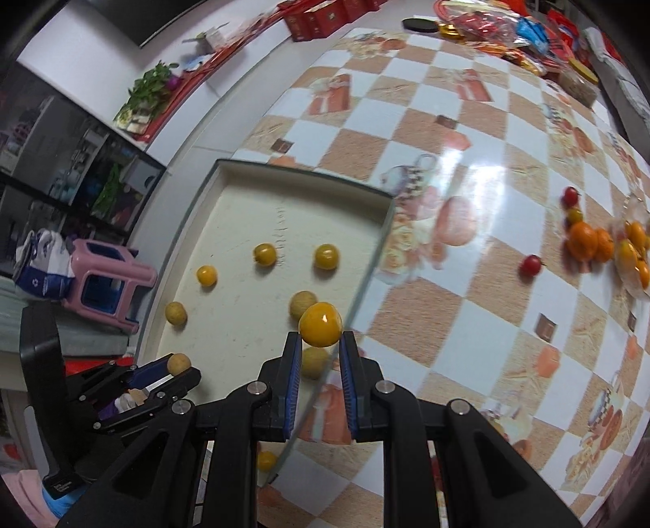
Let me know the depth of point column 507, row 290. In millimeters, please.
176 mm
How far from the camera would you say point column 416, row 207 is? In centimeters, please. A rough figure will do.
22 cm
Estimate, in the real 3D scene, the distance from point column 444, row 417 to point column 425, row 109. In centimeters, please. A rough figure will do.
32 cm
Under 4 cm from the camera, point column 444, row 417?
no
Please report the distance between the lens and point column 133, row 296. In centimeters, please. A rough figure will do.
107 cm
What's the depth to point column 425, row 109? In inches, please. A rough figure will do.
9 in
